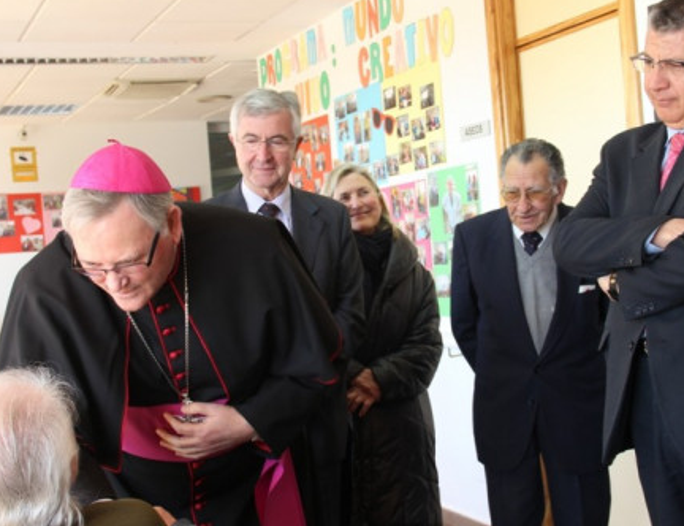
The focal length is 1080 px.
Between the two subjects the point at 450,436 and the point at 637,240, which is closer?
the point at 637,240

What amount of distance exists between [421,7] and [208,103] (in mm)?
5441

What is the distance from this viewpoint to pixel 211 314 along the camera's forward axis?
2182mm

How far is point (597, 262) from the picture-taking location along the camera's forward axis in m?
2.44

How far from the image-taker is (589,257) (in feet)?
8.09

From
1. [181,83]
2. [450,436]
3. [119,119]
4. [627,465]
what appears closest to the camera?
[627,465]

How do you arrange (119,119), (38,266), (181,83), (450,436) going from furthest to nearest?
(119,119) → (181,83) → (450,436) → (38,266)

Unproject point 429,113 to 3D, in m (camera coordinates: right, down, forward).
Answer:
(0.47, -0.79, 5.73)

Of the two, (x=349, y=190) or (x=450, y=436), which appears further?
(x=450, y=436)

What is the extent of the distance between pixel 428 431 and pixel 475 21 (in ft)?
7.71

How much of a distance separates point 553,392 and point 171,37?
16.8ft

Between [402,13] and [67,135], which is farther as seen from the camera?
[67,135]

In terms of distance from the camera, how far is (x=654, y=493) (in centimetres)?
244

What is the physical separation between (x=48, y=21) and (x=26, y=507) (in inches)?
230

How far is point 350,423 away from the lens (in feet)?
11.3

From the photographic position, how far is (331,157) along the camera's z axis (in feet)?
23.6

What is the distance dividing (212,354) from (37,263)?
38 cm

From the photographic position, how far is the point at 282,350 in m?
2.24

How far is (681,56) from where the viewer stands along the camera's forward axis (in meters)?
2.37

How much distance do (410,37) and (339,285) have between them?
3.01 metres

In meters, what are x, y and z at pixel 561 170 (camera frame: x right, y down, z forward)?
(0.68, -0.29, 3.35)

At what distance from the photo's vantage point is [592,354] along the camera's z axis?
10.7 feet

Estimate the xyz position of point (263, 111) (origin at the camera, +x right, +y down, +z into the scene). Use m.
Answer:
(-0.23, -0.45, 3.22)
